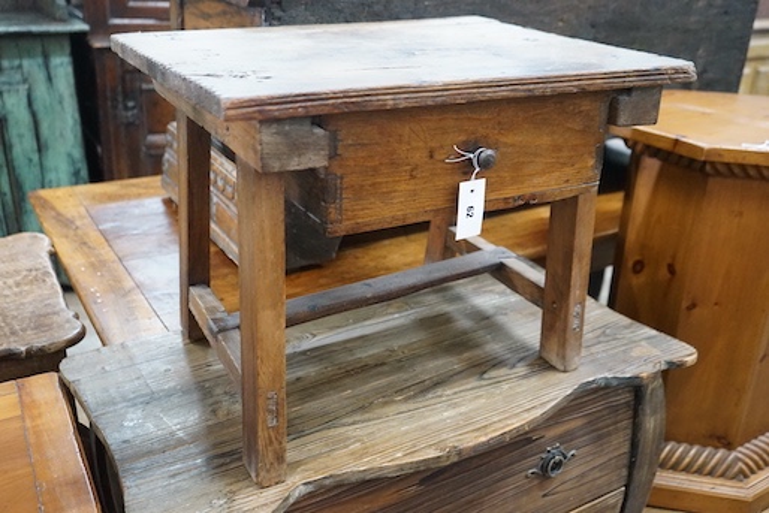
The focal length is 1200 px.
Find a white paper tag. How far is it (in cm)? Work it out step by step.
Position in the image: (470, 208)
Endpoints: (464, 238), (478, 178)
Span in pixels = sqrt((478 - 464)^2 + (238 - 178)^2) = 62 px
Actual span: about 7.0 cm
Depth = focal length * actual span / span in pixels = 1200 * 7.0 / 62 = 135.5 cm
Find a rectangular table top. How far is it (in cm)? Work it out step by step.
Position in the image: (382, 66)
Endpoints: (117, 53), (691, 66)
Span in pixels = sqrt((691 - 117)^2 + (66 - 53)^2) = 574 px
Actual span: about 65.4 cm
Depth = focal length * actual span / span in pixels = 1200 * 65.4 / 574 = 136.7 cm
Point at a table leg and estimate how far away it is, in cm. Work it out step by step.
Position in the image: (262, 320)
Endpoints: (250, 165), (265, 485)
Span in pixels = sqrt((265 - 250)^2 + (485 - 165)^2) = 320 px
Actual span: about 34.9 cm
Depth = focal length * actual span / span in pixels = 1200 * 34.9 / 320 = 130.9 cm
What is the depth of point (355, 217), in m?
1.317
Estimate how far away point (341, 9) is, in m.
1.893
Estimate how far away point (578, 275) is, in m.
1.534
